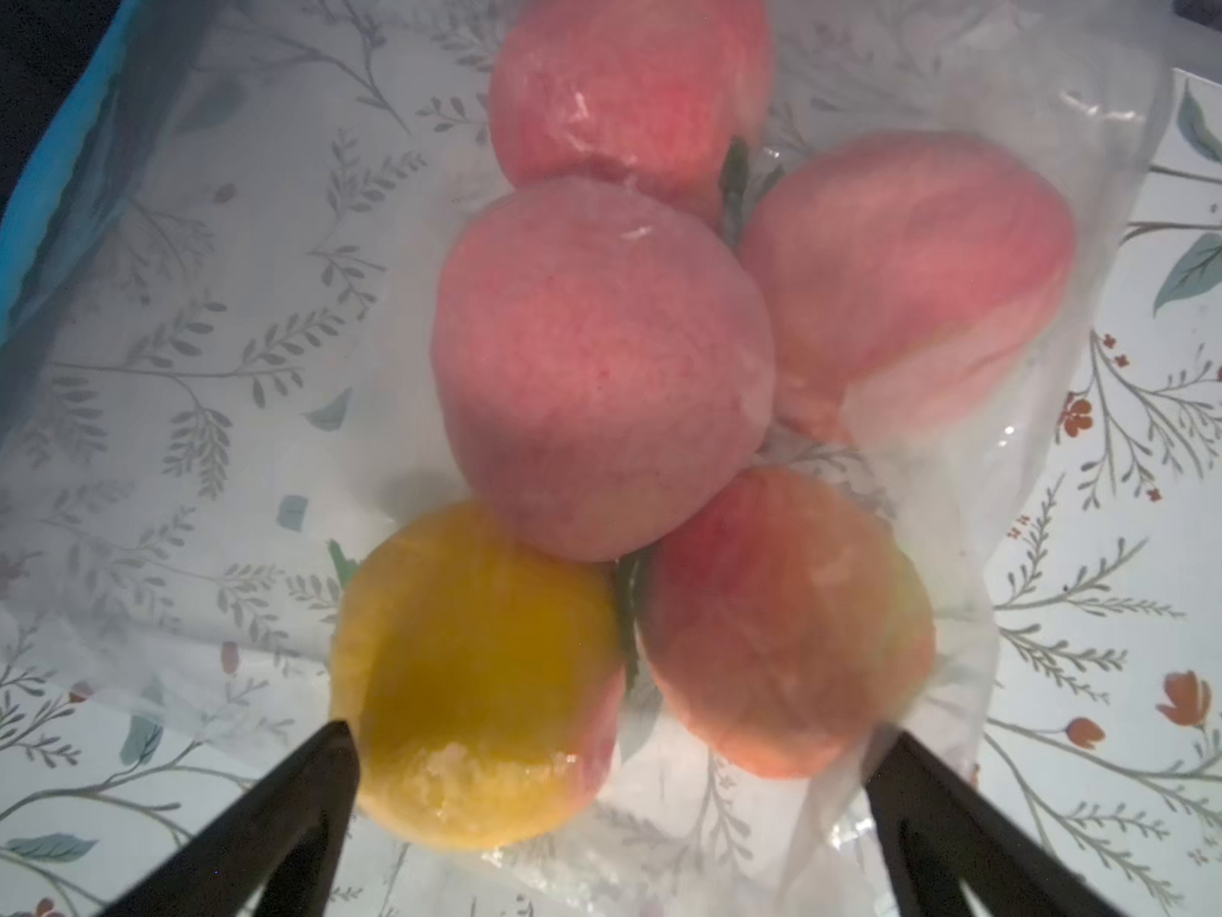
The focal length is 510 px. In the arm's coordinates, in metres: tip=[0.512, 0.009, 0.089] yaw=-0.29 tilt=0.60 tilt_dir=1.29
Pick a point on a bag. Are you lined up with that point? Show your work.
Bag: at (532, 447)
Where the gripper would land if lowered vertically: (617, 713)
Error right in the image ~ -0.017 m
Error up in the image ~ 0.053 m
Image right, in the arm's axes = (cos(yaw), sin(yaw)) = (cos(-0.29), sin(-0.29)) = (0.958, -0.286)
Image up, in the arm's axes = (-sin(yaw), cos(yaw)) = (0.286, 0.958)
Move = error right * image right + error up * image up = -0.017 * (0.958, -0.286) + 0.053 * (0.286, 0.958) = (-0.001, 0.056) m
Target = tip + move = (0.512, 0.009) + (-0.001, 0.056) = (0.511, 0.065) m
Length of the move = sqrt((-0.001)**2 + 0.056**2) = 0.056 m
Lined up (within 0.02 m)? 0.056 >= 0.02, so no
